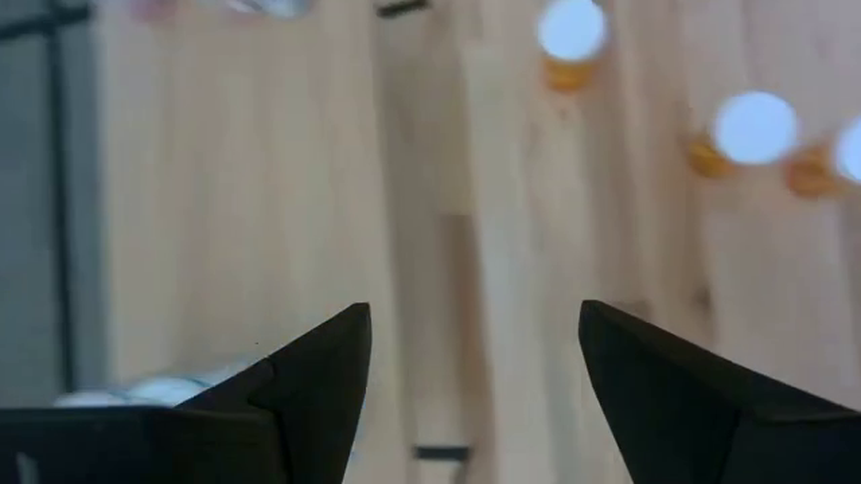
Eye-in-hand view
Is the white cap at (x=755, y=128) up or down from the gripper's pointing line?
Up
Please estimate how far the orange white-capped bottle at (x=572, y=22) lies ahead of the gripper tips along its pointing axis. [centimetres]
About 23.8 centimetres
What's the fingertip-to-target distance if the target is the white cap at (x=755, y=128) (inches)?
About 10.5 inches
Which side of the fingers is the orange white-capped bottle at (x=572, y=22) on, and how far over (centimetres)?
Right: 8.4 centimetres
